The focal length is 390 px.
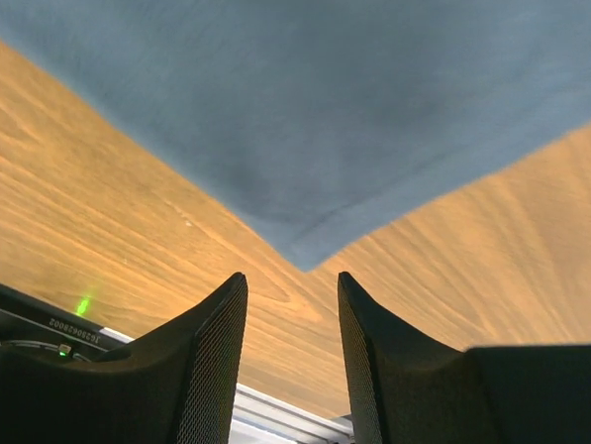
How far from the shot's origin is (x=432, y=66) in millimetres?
131

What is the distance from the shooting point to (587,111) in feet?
0.467

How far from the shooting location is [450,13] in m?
0.119

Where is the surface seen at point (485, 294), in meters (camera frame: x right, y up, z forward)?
(0.115, -0.044, 0.232)

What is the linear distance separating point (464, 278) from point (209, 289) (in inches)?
5.80

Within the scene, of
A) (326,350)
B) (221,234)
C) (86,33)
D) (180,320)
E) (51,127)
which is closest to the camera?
(180,320)

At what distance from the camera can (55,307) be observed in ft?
0.823

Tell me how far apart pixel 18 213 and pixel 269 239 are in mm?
118

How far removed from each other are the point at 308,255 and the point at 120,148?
0.102m

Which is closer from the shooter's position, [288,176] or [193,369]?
[193,369]

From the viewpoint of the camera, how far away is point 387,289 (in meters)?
0.227

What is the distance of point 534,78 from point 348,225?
0.095m

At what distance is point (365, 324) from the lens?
0.092m

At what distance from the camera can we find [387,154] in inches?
6.23

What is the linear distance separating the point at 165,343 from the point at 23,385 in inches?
1.83

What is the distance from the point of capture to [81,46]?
0.421 feet

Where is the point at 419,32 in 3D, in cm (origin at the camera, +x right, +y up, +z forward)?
(3.9, 6.0, 12.3)

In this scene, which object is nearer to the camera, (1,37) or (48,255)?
(1,37)

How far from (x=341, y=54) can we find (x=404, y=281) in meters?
0.138

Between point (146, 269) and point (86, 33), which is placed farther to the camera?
point (146, 269)

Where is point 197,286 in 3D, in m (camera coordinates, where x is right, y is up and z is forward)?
(-0.057, -0.038, 0.227)

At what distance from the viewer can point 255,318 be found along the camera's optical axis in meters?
0.252

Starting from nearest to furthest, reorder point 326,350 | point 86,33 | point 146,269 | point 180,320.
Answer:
point 180,320
point 86,33
point 146,269
point 326,350
